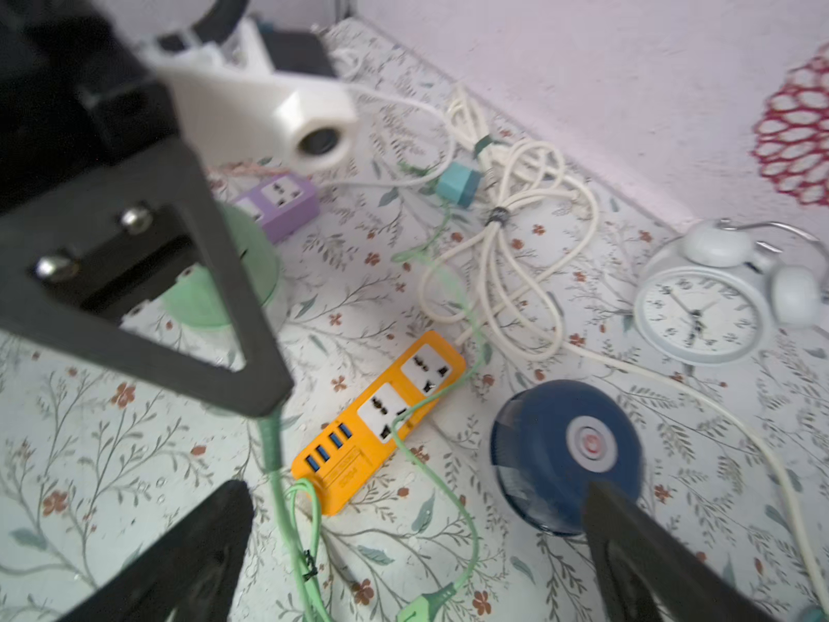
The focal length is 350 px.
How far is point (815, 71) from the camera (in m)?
0.34
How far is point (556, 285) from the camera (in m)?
0.40
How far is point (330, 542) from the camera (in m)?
0.27
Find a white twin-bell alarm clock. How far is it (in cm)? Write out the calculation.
Position in the image: (720, 290)
Endpoints: (703, 222), (760, 347)
Size in pixels = sqrt((760 - 703)^2 + (347 - 222)^2) = 137 px
Actual size: about 11.3 cm
Depth = focal length * actual size / size in pixels = 350 * 11.3 / 137 = 28.9 cm
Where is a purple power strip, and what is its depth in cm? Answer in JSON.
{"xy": [282, 201], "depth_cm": 37.5}
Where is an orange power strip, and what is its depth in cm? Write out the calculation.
Position in the image: (347, 452)
Endpoints: (314, 486), (453, 347)
Size in pixels = sqrt((453 - 314)^2 + (486 - 347)^2) = 197 px
Actual size: about 15.2 cm
Depth = focal length * actual size / size in pixels = 350 * 15.2 / 197 = 27.0 cm
